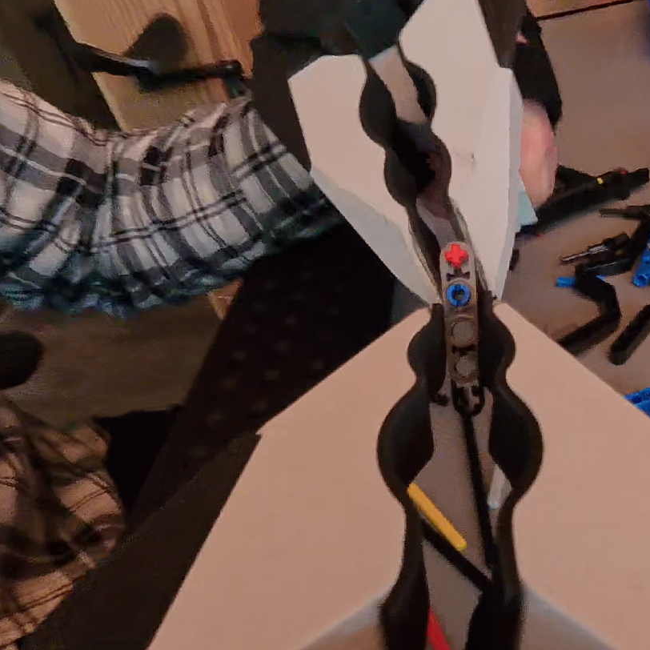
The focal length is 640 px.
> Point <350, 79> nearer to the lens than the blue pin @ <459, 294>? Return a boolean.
false
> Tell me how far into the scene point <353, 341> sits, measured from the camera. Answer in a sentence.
The depth is 31.4 centimetres.
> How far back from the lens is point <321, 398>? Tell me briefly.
Somewhere near 10.3 centimetres.
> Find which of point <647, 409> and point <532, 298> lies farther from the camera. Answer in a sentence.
Point <532, 298>, it's more distant.
